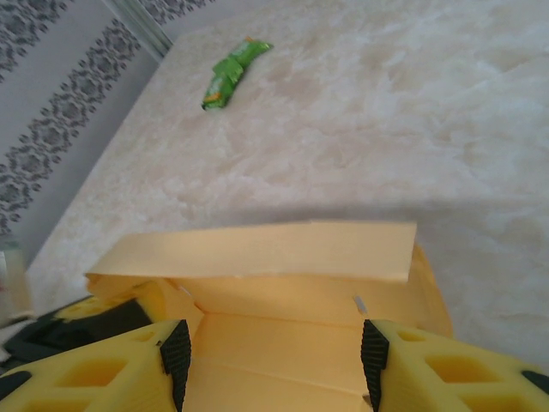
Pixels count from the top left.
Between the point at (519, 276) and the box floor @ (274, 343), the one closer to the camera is the point at (519, 276).
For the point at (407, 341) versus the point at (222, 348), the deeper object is the point at (222, 348).
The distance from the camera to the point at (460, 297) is 20.6 centimetres.
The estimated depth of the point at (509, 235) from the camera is 20.9 centimetres.
